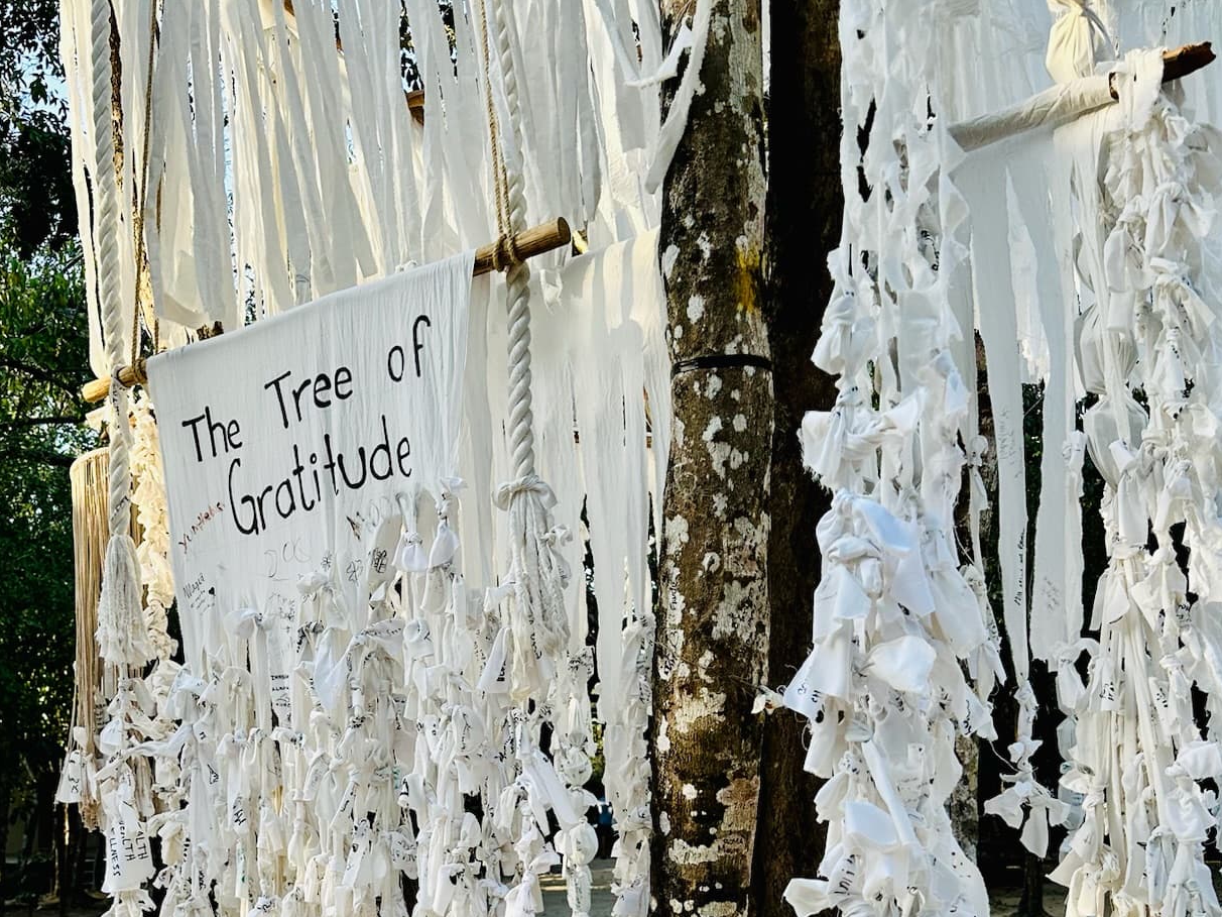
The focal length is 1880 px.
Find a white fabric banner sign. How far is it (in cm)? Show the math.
Location: (306, 437)
Edge pixels: (177, 602), (471, 259)
Apparent size = sqrt((471 - 177)^2 + (602 - 259)^2) = 452 px
Real size ≈ 84.7 cm
Distance from the camera = focal length * real size / apparent size = 1880 * 84.7 / 452 = 352.3 cm
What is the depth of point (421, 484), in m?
3.321
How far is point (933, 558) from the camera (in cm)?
240.5
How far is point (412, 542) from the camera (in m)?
3.326
